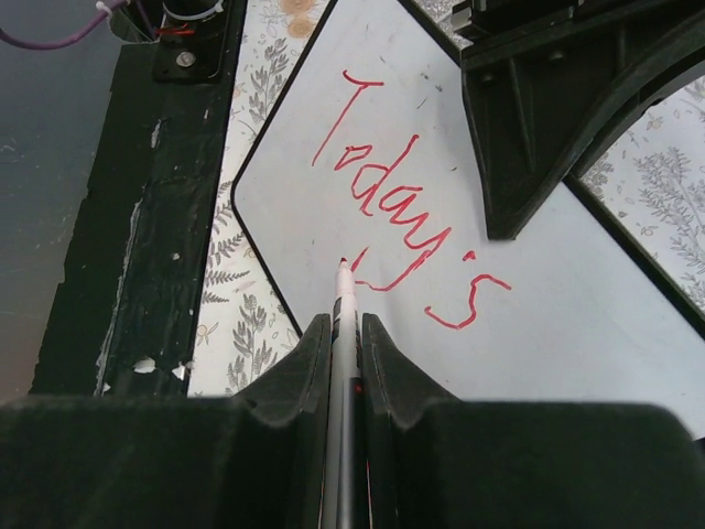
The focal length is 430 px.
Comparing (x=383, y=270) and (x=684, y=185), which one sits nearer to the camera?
(x=383, y=270)

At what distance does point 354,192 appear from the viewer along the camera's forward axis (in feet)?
0.891

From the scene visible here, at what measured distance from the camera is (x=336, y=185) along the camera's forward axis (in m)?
0.280

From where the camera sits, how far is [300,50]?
43.5 centimetres

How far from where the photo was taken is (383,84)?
24.9cm

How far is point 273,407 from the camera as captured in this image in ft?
0.237

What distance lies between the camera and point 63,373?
1.070ft

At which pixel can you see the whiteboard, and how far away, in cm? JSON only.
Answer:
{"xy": [595, 320], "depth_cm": 18.2}

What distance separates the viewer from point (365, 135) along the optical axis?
0.858 feet

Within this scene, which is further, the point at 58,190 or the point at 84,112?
the point at 84,112

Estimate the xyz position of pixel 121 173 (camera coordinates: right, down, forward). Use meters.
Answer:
(-0.211, -0.087, 0.391)

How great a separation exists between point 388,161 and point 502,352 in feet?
0.403

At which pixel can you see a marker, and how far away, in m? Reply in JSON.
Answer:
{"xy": [345, 320], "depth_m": 0.148}

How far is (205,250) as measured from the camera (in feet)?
1.187

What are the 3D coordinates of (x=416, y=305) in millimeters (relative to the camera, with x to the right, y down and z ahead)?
(36, 21, 245)

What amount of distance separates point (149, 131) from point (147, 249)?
12.4 centimetres

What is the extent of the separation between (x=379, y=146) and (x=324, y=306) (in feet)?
0.376

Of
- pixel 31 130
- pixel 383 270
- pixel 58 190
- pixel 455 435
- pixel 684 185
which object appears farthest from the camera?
pixel 31 130

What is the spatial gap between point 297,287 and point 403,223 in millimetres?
107
